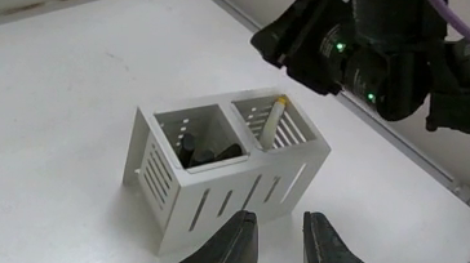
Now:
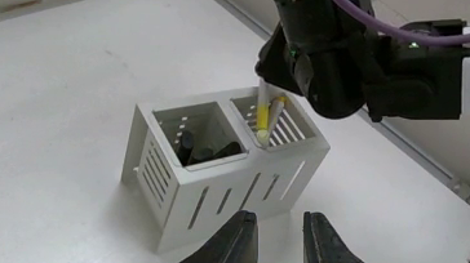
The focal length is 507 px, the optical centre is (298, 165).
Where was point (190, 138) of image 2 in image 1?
[191, 140]
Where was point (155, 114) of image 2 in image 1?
[157, 116]
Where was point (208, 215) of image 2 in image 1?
[209, 217]
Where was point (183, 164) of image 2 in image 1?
[185, 166]
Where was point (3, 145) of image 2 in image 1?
[5, 147]
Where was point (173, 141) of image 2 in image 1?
[174, 143]
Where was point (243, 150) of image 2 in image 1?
[244, 152]
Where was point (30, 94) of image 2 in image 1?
[32, 97]
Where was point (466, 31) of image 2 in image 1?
moved
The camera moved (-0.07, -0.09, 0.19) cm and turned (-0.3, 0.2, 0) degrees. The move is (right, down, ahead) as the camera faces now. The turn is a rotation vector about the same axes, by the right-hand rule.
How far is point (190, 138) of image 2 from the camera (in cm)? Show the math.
Match in image 1: (191, 140)
Lens distortion: small
Without the rotation = (191, 140) rotated by (0.3, -0.2, 0) degrees = (189, 137)
Shift in x = 189 − 190 = -1 px, too small to triangulate
Depth by eye ≈ 50.1 cm
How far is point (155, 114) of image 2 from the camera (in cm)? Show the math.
Match in image 1: (157, 116)
Lens distortion: small
Without the rotation = (157, 116) rotated by (0.3, -0.2, 0) degrees = (155, 113)
Shift in y = 113 − 114 = -1 px, too small to triangulate
Depth by eye ≈ 50.7 cm
